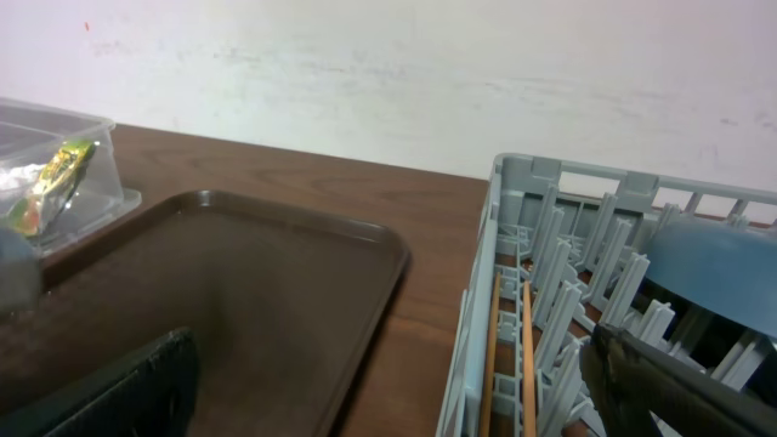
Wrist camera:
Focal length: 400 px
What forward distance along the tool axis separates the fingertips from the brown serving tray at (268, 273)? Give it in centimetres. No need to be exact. 25 centimetres.
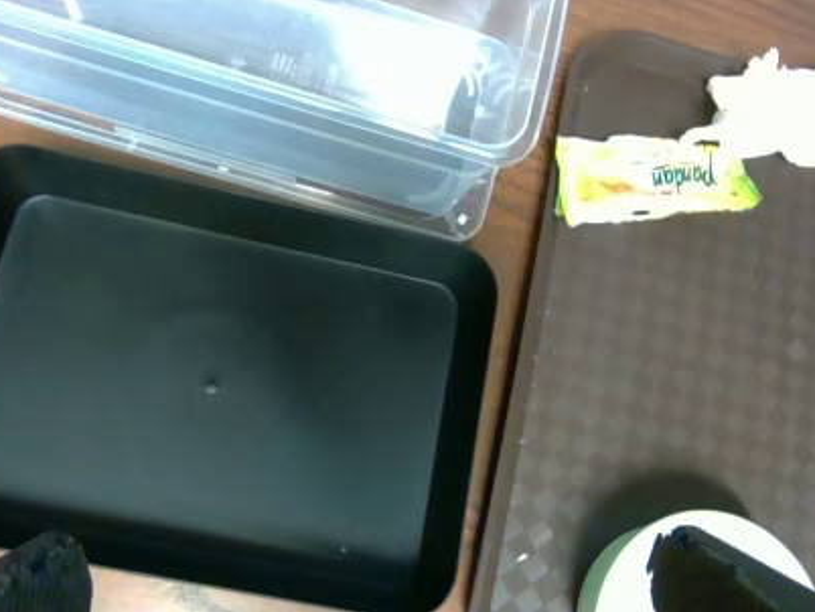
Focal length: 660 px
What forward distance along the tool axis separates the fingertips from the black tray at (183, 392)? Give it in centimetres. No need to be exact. 22 centimetres.
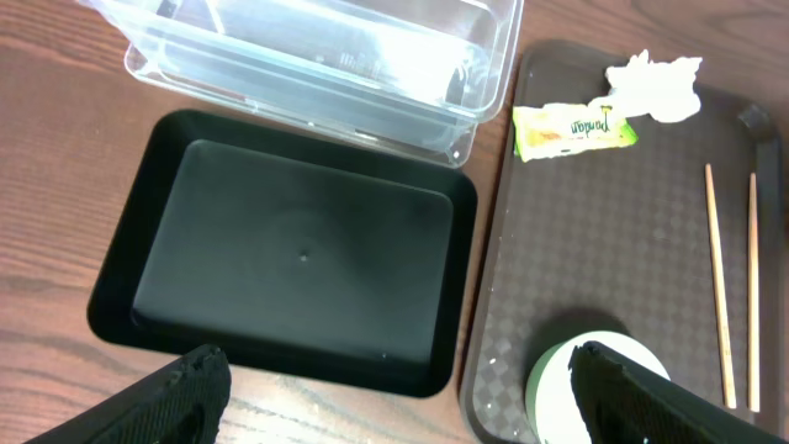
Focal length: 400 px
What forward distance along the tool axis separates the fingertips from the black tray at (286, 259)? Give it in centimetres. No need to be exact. 22 centimetres.
